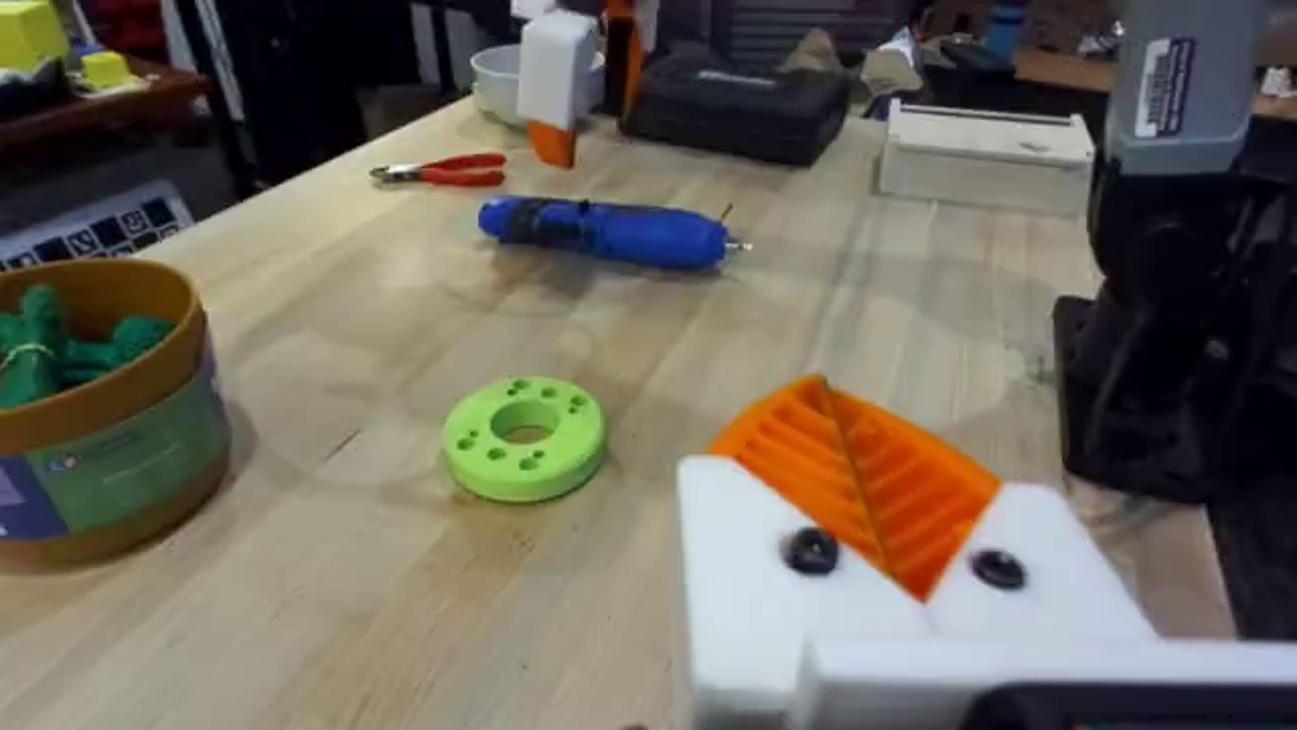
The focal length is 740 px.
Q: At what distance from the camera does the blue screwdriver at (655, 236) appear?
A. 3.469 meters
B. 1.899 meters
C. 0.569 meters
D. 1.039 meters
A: C
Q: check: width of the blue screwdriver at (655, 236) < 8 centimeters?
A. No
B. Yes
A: B
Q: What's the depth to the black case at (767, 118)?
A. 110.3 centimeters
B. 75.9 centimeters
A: B
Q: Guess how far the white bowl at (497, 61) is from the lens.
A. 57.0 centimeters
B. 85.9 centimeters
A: B
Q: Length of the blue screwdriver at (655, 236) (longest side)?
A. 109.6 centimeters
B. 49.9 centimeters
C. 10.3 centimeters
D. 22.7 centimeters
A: D
